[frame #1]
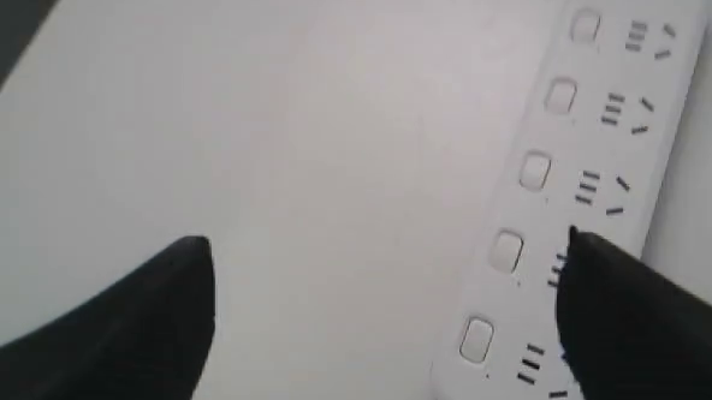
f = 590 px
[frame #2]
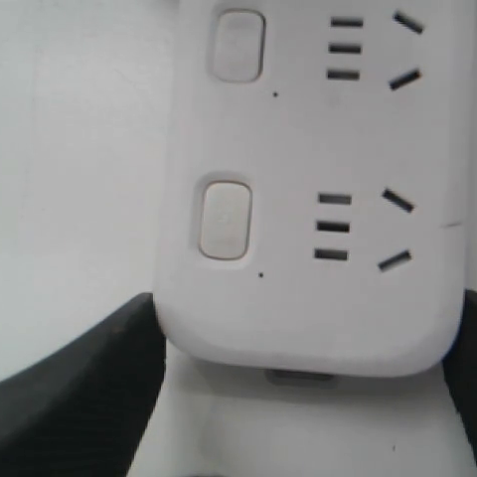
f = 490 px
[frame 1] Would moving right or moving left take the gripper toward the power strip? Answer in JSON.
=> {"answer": "right"}
